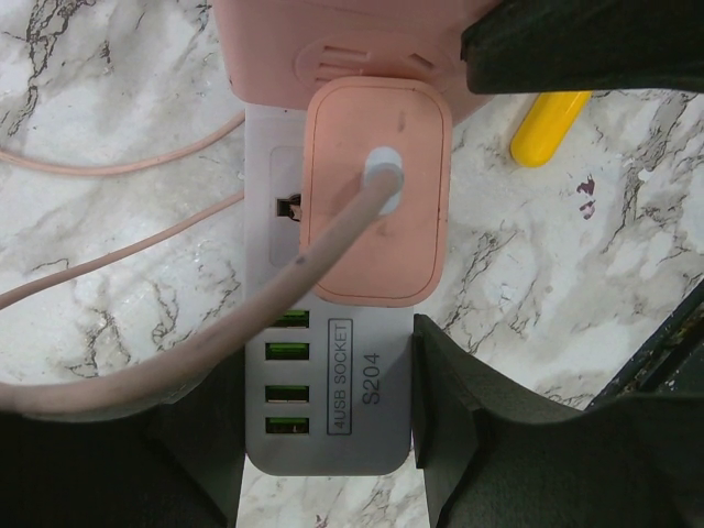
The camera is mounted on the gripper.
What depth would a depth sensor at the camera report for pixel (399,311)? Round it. 12 centimetres, roughly.
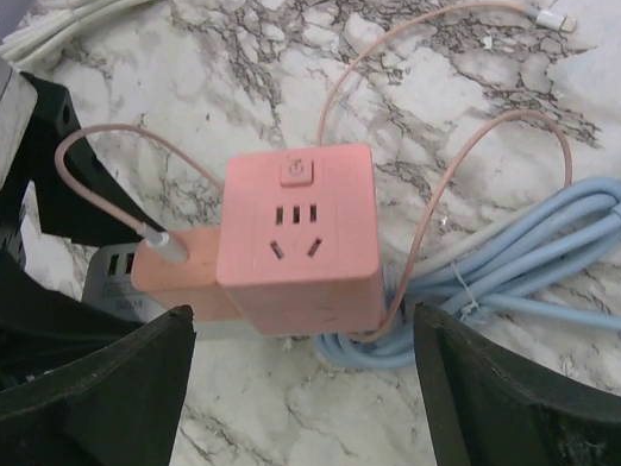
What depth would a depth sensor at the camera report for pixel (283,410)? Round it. 29 centimetres, roughly.
